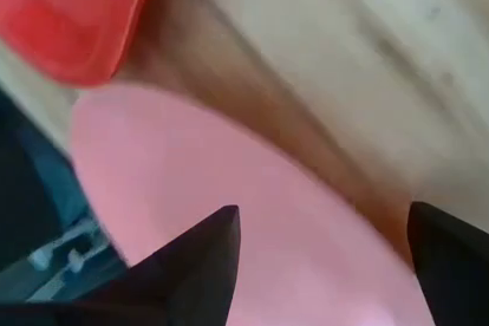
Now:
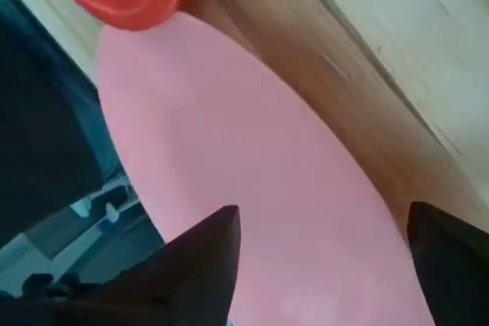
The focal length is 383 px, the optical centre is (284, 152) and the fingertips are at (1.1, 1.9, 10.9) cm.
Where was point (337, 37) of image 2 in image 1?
[274, 92]
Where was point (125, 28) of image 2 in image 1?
[77, 83]
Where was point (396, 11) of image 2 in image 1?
[321, 70]
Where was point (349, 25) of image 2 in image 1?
[283, 82]
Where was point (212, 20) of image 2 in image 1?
[160, 80]
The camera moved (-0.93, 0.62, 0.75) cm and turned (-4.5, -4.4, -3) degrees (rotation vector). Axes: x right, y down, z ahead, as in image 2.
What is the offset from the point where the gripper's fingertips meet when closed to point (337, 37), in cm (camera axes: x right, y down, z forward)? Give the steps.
Match in image 1: (274, 92)
Lens distortion: small
Without the rotation = (274, 92) rotated by (4.5, 4.4, 3) degrees = (308, 61)
Shift in x = 308 - 337 = -29 px
Pixels from centre = 308 - 284 = 24 px
Depth = (focal length · move right - pixels from centre · move ahead) / shift = (383 · (-0.93) - 24 · 0.75) / (-29) = (-356.19 - 18) / (-29) = -374.19 / (-29) = 12.9 cm
Right of the camera = (x - centre x) · depth / focal length = (337 - 284) · 12.9 / 383 = 1.8 cm
Down from the camera = (y - centre y) · depth / focal length = (37 - 152) · 12.9 / 383 = -3.9 cm
Offset = (right, down, depth) - fingertips = (1.8, -3.9, 12.9) - (1.1, 1.9, 10.9) = (0.7, -5.8, 2.0) cm
Between the fingers? no
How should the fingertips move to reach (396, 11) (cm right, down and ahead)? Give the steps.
Match in image 1: (321, 70)
Lens distortion: small
Without the rotation = (321, 70) rotated by (4.5, 4.4, 3) degrees = (357, 40)
Shift in x = 357 - 396 = -39 px
Pixels from centre = 357 - 284 = 73 px
Depth = (focal length · move right - pixels from centre · move ahead) / shift = (383 · (-0.93) - 73 · 0.75) / (-39) = (-356.19 - 54.75) / (-39) = -410.94 / (-39) = 10.5 cm
Right of the camera = (x - centre x) · depth / focal length = (396 - 284) · 10.5 / 383 = 3.1 cm
Down from the camera = (y - centre y) · depth / focal length = (11 - 152) · 10.5 / 383 = -3.9 cm
Offset = (right, down, depth) - fingertips = (3.1, -3.9, 10.5) - (1.1, 1.9, 10.9) = (2.0, -5.8, -0.4) cm
Between the fingers? no
